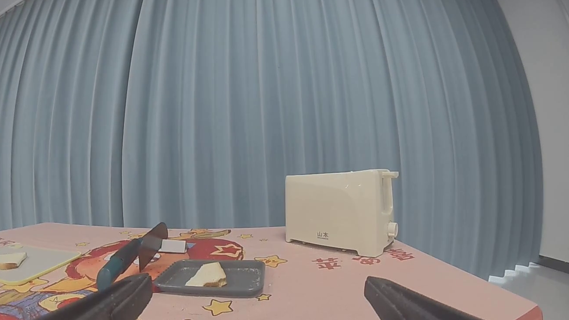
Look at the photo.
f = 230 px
- Does the cream toaster measure wider than 0.33m across? Format: JSON
- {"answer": false}
- Give me the depth of the shallow grey rectangular tray. Answer in metres. Format: JSON
- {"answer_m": 0.338}
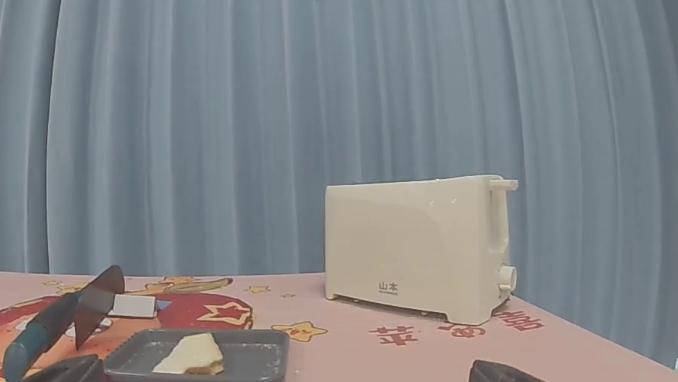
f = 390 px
- Does the toaster measure wider than 0.36m across? Format: JSON
- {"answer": false}
- Give me the depth of the toaster. Answer in metres. Format: JSON
- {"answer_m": 0.419}
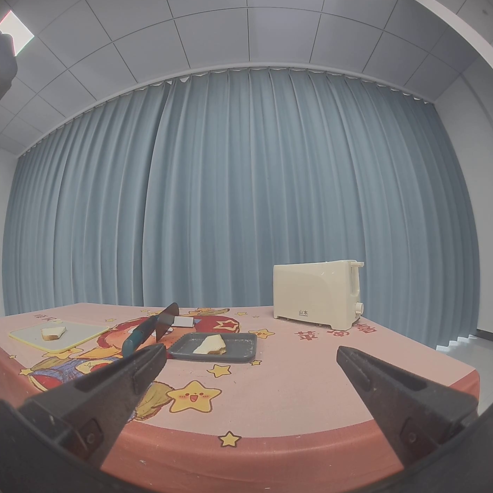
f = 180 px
- Give me the depth of the cream toaster. Answer in metres. Format: JSON
- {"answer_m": 0.417}
